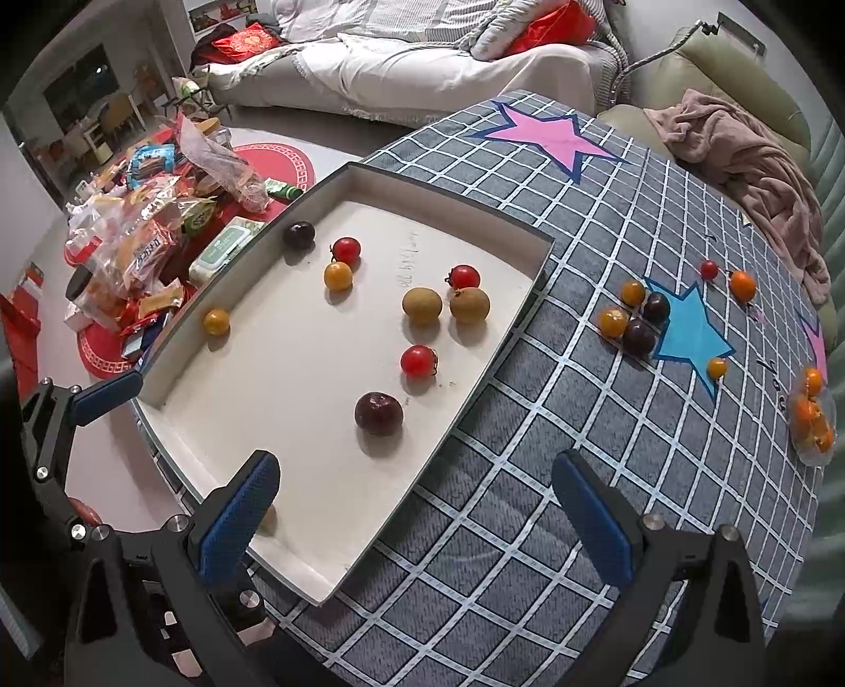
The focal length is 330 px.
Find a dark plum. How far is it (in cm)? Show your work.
Pixel: (379, 414)
Opposite edges: (355, 407), (402, 421)
Size in the image = √((402 − 355)² + (421 − 407)²) = 49 px
Physical size ≈ 2.8 cm
Depth = focal length × physical size ÷ size in the image = 330 × 2.8 ÷ 49 = 18.9 cm
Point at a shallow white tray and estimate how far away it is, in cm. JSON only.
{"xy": [296, 423], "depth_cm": 20.1}
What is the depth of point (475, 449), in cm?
19.3
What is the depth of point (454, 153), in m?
0.32
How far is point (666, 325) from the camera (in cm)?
22.3
